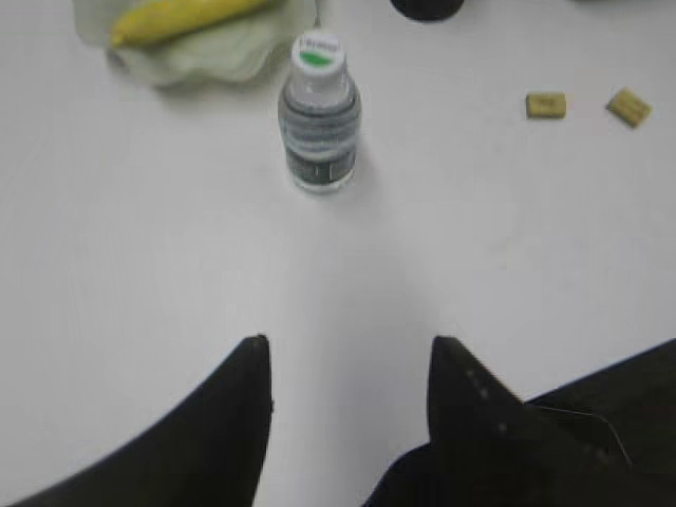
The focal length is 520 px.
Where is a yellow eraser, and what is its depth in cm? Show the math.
Location: (625, 105)
Endpoints: (614, 96), (643, 119)
Size in the image = sqrt((643 - 614)^2 + (119 - 96)^2) = 37 px
Physical size: about 3.3 cm
Distance = focal length * physical size / size in the image = 520 * 3.3 / 37 = 46.4 cm
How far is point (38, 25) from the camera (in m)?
0.506
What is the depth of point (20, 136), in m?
0.474
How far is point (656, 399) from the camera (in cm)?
109.5
